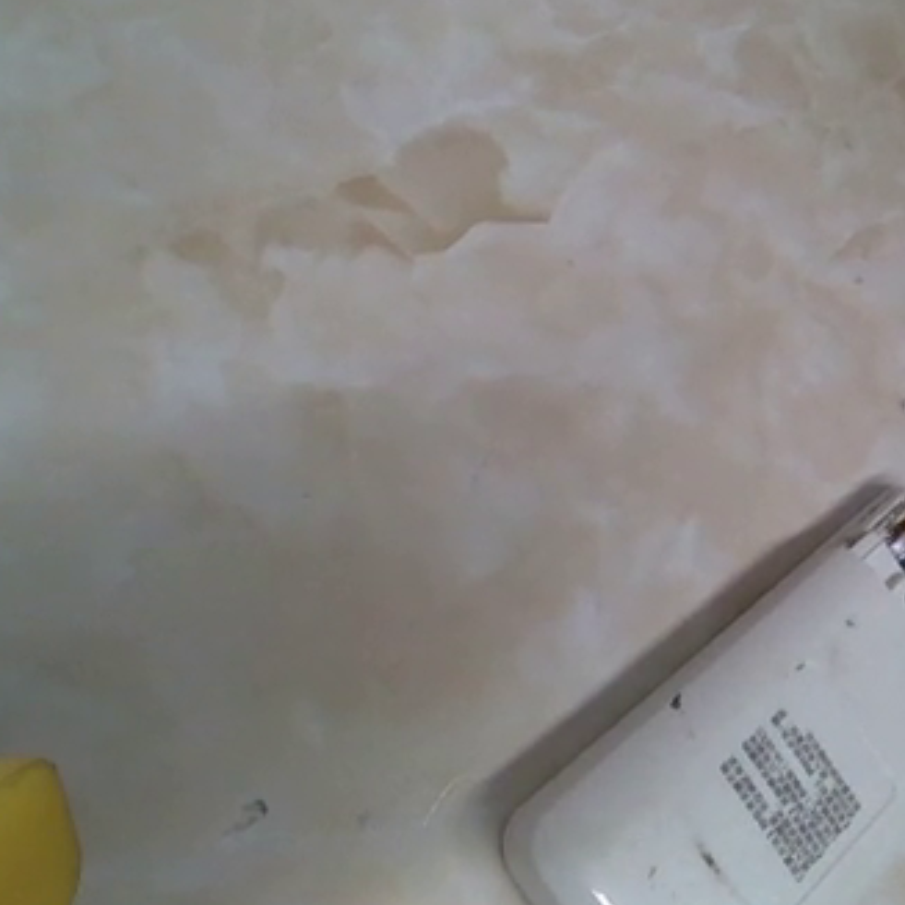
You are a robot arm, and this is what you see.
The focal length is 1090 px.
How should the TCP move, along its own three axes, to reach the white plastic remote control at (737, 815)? 0.9 in to the right, 3.0 in down, 3.0 in forward
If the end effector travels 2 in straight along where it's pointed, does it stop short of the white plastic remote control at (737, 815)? yep
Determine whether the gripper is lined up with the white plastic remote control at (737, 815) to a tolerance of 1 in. nope
